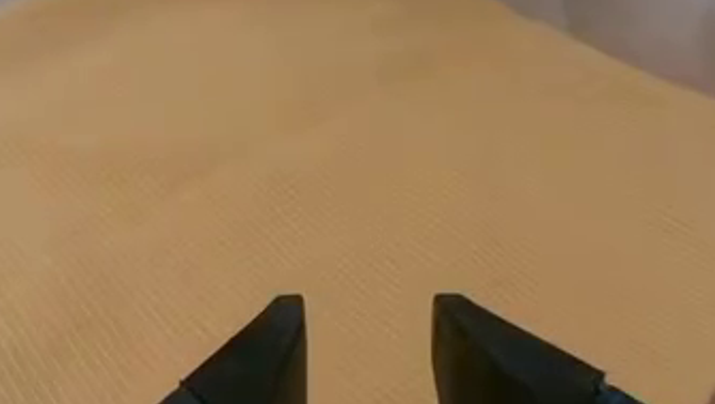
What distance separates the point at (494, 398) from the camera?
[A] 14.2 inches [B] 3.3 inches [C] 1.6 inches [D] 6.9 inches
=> B
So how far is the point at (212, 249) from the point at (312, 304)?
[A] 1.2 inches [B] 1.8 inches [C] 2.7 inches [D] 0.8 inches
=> B
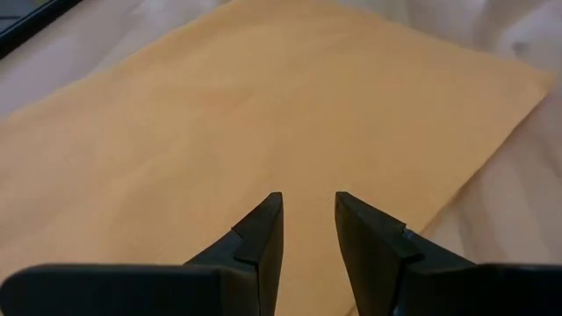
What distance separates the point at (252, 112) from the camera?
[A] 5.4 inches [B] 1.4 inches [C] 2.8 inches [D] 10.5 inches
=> D
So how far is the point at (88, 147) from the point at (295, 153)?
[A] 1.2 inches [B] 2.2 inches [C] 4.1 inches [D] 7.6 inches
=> D
